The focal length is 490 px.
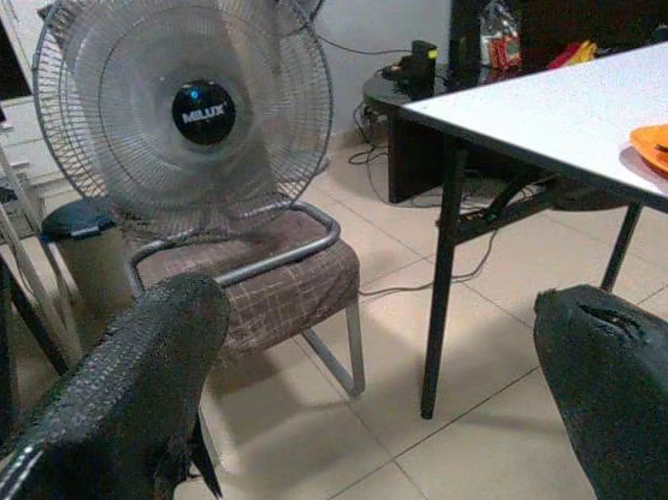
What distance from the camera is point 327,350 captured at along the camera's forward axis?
121.2cm

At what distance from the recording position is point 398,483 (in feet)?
3.024

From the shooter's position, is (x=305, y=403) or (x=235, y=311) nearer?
(x=235, y=311)

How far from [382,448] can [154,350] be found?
3.286ft

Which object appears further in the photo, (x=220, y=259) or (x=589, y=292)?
(x=220, y=259)

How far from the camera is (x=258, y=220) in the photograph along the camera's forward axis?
3.154 ft

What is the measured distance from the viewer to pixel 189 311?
80mm

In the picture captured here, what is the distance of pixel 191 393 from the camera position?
8.1 cm

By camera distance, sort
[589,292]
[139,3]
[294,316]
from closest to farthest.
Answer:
[589,292], [139,3], [294,316]

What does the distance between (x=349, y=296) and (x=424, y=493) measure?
0.390 meters

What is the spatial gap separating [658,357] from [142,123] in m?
0.744

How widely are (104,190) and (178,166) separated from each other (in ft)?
0.380

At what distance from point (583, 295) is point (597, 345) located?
0.047ft

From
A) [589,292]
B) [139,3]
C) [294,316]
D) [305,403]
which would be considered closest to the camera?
[589,292]

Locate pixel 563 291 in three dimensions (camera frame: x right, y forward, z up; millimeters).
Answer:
(44, 95, -8)

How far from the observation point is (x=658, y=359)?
0.223ft

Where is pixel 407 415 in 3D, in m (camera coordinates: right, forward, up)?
(0.156, 1.046, -0.354)

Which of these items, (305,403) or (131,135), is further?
(305,403)

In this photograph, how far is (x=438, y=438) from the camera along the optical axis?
3.257ft

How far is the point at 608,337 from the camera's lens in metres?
0.077

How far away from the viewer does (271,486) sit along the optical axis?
0.944 meters

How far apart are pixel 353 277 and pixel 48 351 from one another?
601 mm

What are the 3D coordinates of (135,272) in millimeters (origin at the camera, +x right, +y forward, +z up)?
(-357, 890, -41)
